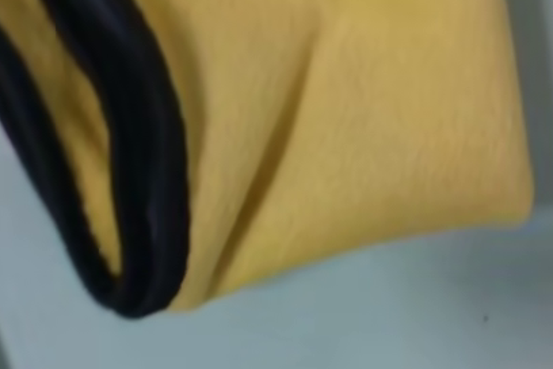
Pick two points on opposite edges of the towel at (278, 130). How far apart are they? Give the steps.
Actual span ≈ 14.8 cm
Edges: (6, 130), (523, 130)
Span in pixels = 523 - 6 = 517 px
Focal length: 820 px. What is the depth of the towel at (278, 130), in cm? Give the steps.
Distance = focal length · actual span / span in pixels = 820 · 14.8 / 517 = 23.5 cm
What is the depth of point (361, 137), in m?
0.233
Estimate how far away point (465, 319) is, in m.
0.292
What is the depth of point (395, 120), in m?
0.232
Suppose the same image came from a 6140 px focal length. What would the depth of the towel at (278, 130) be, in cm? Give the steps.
Distance = focal length · actual span / span in pixels = 6140 · 14.8 / 517 = 175.8 cm
